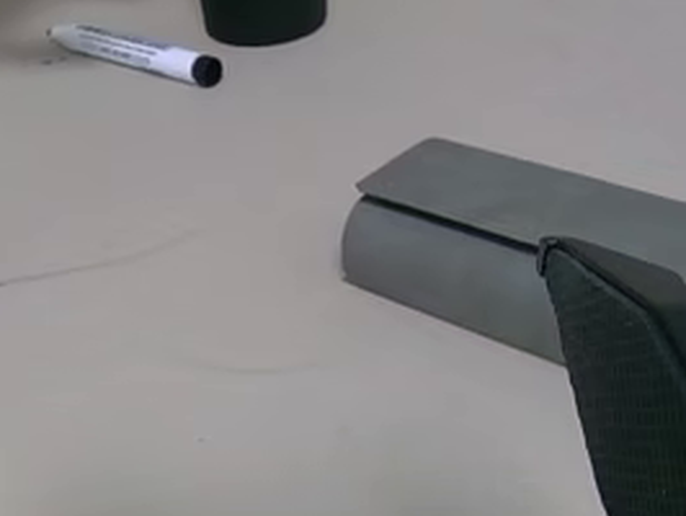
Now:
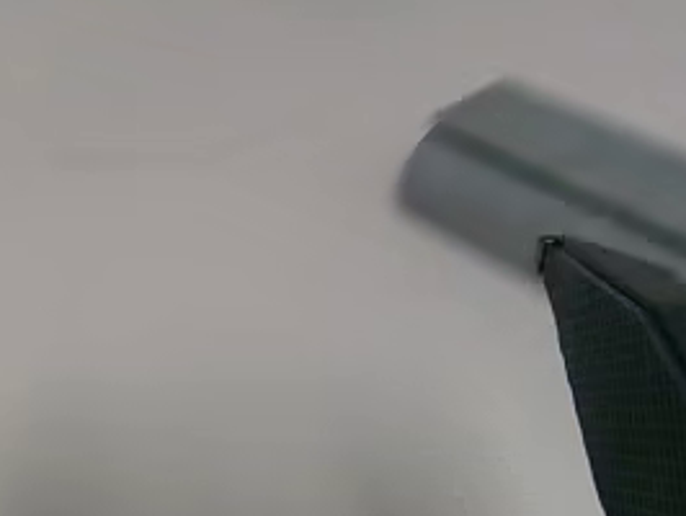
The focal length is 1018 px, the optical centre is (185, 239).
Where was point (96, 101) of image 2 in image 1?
[43, 217]
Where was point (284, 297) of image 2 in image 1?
[234, 387]
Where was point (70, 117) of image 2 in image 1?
[18, 236]
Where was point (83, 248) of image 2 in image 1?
[33, 366]
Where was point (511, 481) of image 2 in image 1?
out of view
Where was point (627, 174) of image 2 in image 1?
[557, 214]
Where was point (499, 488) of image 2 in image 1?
out of view
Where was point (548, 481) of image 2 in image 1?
out of view
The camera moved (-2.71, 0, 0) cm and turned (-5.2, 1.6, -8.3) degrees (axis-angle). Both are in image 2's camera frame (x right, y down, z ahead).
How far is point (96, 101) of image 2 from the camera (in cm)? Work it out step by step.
In image 1: (43, 217)
Lens distortion: small
Corrected for the turn = (43, 217) rotated by (5.2, -1.6, 8.3) degrees = (24, 102)
Shift in x = 24 - 96 = -72 px
Pixels from centre = 24 - 185 = -161 px
Depth = (focal length × move right - pixels from centre × move ahead) / shift = (1018 × (-2.71) - (-161) × 0) / (-72) = (-2758.78 - 0) / (-72) = -2758.78 / (-72) = 38.3 cm
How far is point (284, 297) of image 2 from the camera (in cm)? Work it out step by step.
In image 1: (234, 387)
Lens distortion: small
Corrected for the turn = (234, 387) rotated by (5.2, -1.6, 8.3) degrees = (190, 297)
Shift in x = 190 - 284 = -94 px
Pixels from centre = 190 - 185 = 5 px
Depth = (focal length × move right - pixels from centre × move ahead) / shift = (1018 × (-2.71) - 5 × 0) / (-94) = (-2758.78 - 0) / (-94) = -2758.78 / (-94) = 29.3 cm
